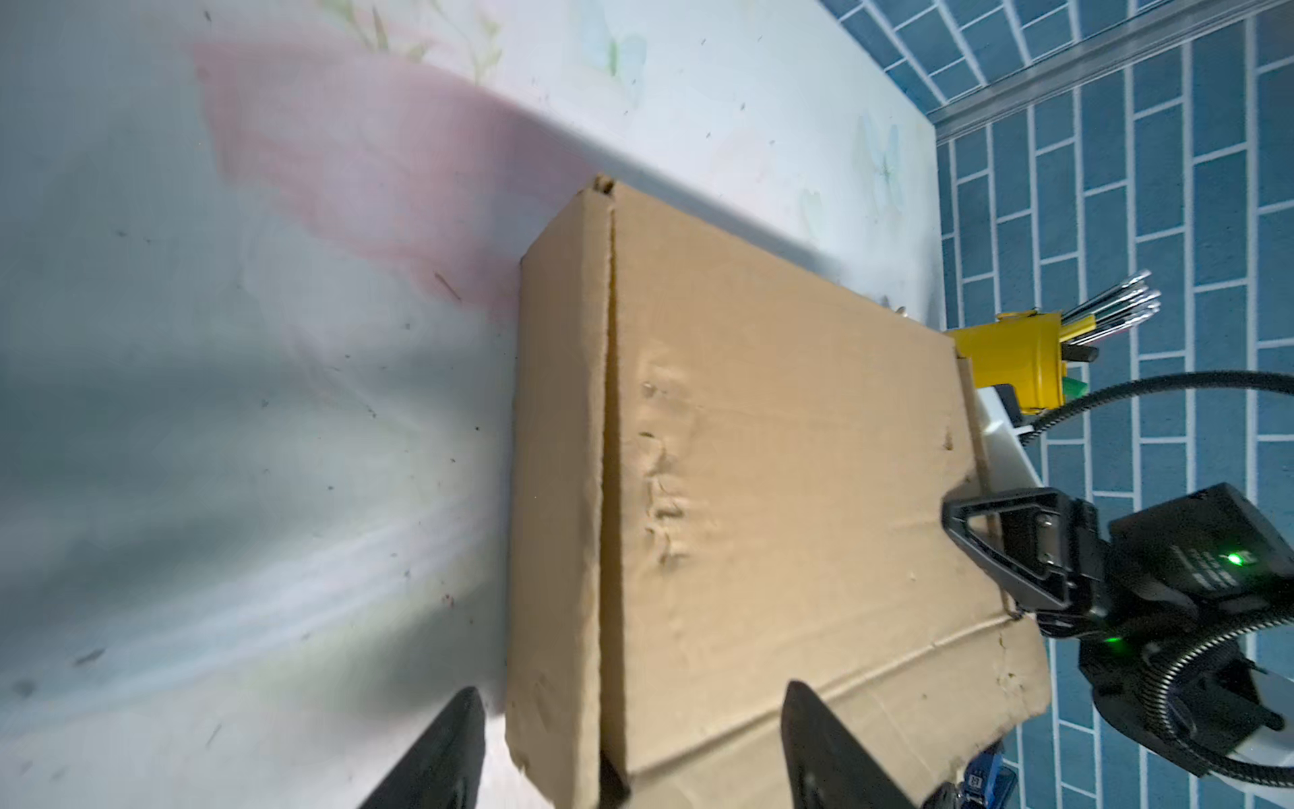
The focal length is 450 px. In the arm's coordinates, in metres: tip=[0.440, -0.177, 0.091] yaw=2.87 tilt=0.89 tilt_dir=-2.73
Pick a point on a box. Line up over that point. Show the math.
Box: at (743, 456)
Going straight down, the gripper lands at: (458, 616)
Offset right in the picture ≈ 0.079 m
Offset up in the picture ≈ 0.049 m
Picture right, in the arm's axes = (cos(yaw), sin(yaw)) = (cos(2.87), sin(2.87)) = (-0.963, 0.268)
Picture up, in the arm's axes = (-sin(yaw), cos(yaw)) = (-0.268, -0.963)
Move = offset right × picture right + offset up × picture up = 0.079 × (-0.963, 0.268) + 0.049 × (-0.268, -0.963) = (-0.089, -0.026) m
Target = tip + move = (0.440, -0.177) + (-0.089, -0.026) = (0.351, -0.203) m
Distance to move = √((-0.089)² + (-0.026)²) = 0.093 m
Lined up before the move (within 0.02 m)? 0.093 ≥ 0.02, so no
